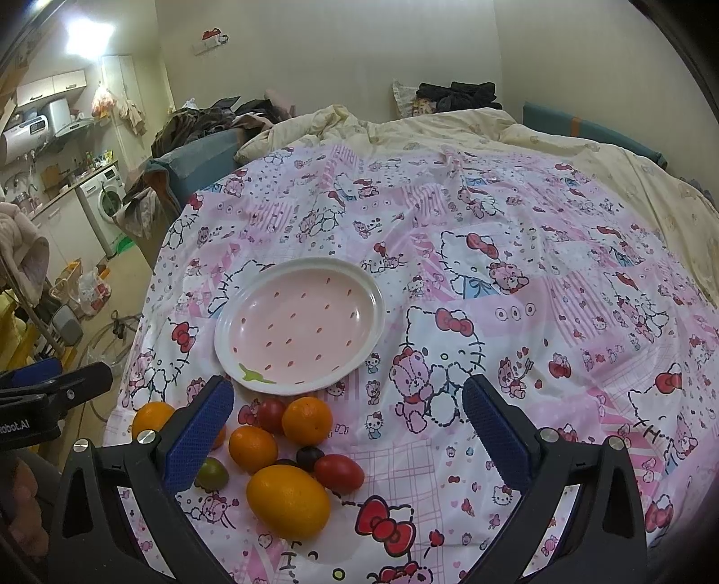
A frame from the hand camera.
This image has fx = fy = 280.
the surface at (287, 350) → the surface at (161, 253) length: 35.7 cm
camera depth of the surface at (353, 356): 27.6 cm
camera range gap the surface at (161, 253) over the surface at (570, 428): 27.7 cm
